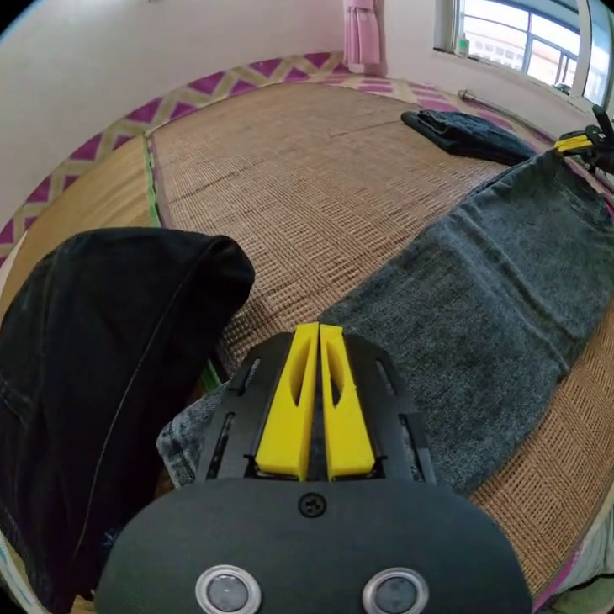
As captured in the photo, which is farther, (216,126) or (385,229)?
(216,126)

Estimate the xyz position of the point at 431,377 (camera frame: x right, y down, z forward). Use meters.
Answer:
(0.100, 0.056, 0.168)

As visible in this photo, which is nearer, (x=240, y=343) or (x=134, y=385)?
(x=134, y=385)

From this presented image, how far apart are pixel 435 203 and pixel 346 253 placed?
20.3 cm

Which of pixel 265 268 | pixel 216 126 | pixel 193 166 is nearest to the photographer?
pixel 265 268

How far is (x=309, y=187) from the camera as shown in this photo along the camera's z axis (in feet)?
1.30

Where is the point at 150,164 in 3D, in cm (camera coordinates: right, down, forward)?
(-53.3, -48.8, 62.4)

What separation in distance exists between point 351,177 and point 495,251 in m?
0.29

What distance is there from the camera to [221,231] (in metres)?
0.35

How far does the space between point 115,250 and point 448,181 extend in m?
0.55

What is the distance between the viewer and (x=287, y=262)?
30.9cm

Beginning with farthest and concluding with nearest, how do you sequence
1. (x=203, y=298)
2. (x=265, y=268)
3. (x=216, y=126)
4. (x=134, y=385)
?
(x=216, y=126) > (x=265, y=268) > (x=203, y=298) > (x=134, y=385)

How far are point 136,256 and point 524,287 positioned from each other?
0.42 metres

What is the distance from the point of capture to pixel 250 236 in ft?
1.12

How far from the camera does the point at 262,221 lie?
0.36m

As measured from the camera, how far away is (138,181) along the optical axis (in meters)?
0.55

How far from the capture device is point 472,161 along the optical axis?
0.43m

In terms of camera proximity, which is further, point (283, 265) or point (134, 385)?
point (283, 265)

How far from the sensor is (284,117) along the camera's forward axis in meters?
0.67

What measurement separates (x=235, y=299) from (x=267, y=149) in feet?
1.57

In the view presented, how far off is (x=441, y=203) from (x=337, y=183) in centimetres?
18.7

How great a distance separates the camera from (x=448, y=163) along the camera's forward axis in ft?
1.39

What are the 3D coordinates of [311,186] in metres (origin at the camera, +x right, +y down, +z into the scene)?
(0.006, -0.218, 0.398)
